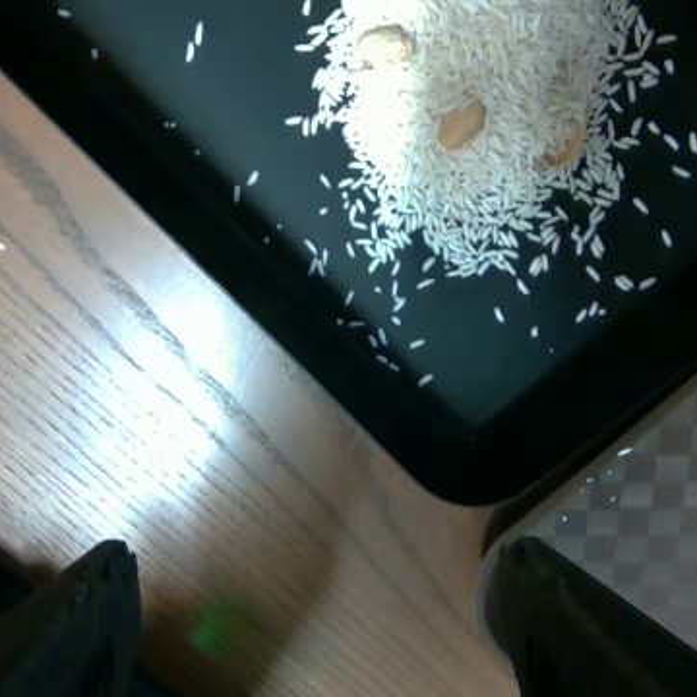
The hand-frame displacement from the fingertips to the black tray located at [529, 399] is 84mm right, 52mm down and 139mm forward.
